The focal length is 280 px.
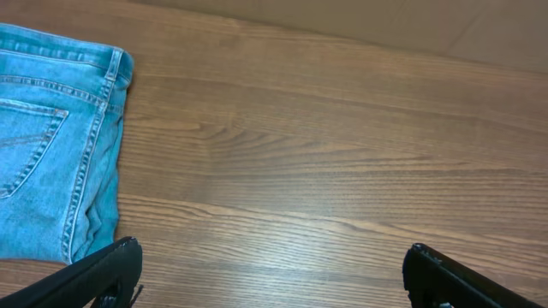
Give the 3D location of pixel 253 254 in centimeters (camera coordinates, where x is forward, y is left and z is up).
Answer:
(34.7, 2.8, -12.5)

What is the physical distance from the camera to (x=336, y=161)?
42.7cm

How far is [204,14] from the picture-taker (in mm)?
537

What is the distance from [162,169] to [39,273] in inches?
6.72

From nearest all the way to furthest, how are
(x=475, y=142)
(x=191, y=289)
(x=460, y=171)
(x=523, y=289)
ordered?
(x=191, y=289)
(x=523, y=289)
(x=460, y=171)
(x=475, y=142)

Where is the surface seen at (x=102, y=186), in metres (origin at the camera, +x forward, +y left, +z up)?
(0.340, 0.213, -0.040)

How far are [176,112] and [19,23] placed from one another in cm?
32.0

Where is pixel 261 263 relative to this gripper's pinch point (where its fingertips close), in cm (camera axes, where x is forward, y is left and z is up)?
(24.8, 1.6, -10.1)

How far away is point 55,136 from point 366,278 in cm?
42.8

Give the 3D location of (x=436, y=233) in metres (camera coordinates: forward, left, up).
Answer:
(0.396, -0.231, -0.112)

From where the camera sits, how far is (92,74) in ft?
1.22

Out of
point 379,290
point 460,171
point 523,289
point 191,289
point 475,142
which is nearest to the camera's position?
point 191,289

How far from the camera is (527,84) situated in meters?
0.58

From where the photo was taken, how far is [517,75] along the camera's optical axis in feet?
1.94

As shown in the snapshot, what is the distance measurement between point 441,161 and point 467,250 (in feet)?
0.46

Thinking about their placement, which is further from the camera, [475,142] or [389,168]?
[475,142]

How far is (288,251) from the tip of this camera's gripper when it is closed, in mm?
275

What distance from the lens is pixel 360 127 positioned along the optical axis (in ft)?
1.53

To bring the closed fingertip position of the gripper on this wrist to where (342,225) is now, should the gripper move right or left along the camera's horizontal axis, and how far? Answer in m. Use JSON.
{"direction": "right", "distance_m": 0.094}

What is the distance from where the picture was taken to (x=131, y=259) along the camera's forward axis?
8.9 centimetres

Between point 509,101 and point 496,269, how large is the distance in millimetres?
351

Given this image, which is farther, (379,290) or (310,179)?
(310,179)

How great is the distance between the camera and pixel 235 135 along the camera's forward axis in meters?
0.42

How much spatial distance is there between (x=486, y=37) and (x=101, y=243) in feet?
2.39

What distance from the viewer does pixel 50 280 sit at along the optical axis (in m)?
0.06

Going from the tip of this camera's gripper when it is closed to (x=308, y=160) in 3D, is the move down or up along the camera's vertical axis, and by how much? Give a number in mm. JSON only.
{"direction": "up", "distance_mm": 25}

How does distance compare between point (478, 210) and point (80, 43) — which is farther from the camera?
point (478, 210)
